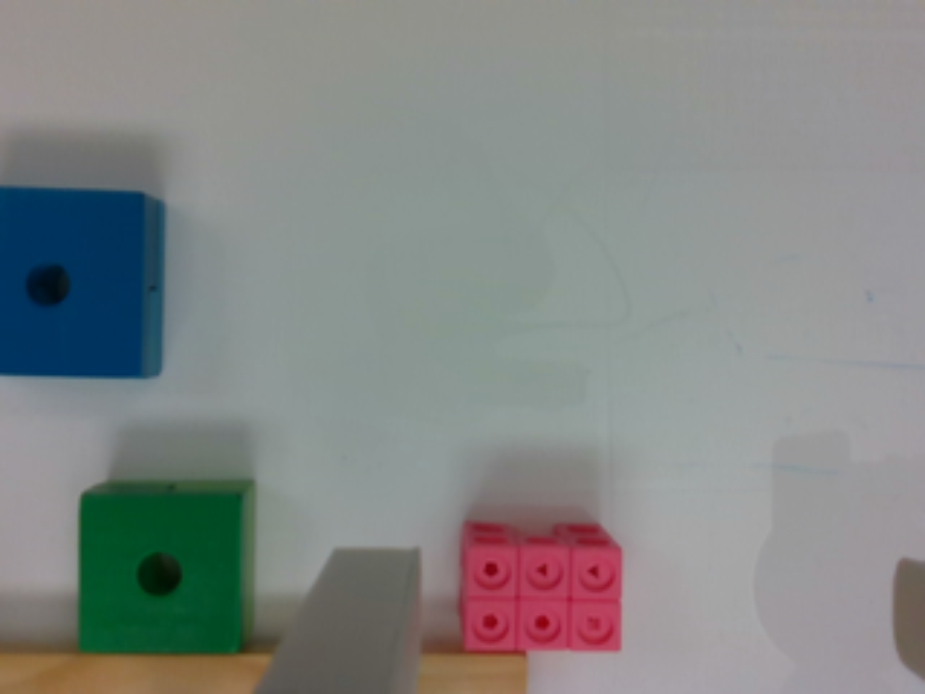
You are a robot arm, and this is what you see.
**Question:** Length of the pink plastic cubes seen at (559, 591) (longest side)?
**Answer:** 5.9 cm end to end.

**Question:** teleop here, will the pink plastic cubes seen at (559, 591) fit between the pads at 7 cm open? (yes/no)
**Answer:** yes

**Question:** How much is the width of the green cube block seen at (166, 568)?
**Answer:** 6.2 cm

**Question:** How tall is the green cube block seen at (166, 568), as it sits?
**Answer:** I'd say 2.9 cm.

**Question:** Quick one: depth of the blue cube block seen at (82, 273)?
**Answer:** Roughly 33.3 cm from the viewpoint.

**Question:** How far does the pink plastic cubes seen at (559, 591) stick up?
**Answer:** I'd say 3.9 cm.

